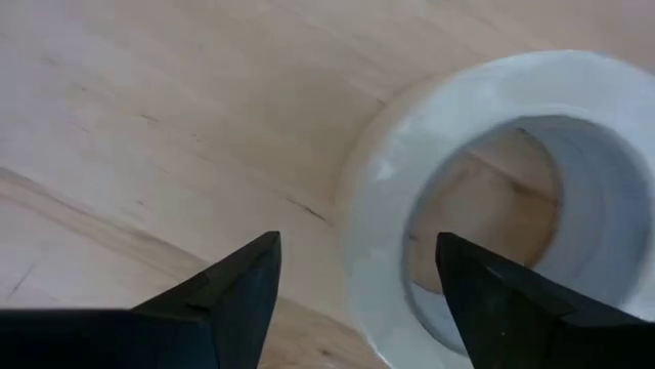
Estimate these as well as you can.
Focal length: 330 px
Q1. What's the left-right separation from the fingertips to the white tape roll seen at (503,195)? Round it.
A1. right 6 cm

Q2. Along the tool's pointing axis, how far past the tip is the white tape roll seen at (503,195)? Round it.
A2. 3 cm

